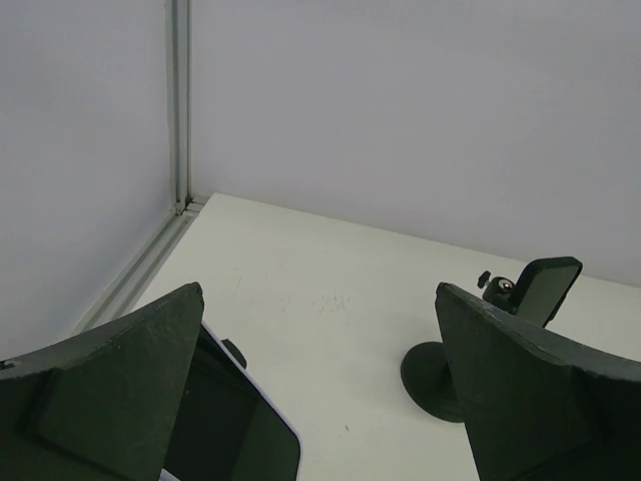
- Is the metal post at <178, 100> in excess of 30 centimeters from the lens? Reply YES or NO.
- YES
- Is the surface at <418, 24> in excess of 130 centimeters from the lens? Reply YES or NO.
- NO
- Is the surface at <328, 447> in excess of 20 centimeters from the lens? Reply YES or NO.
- YES
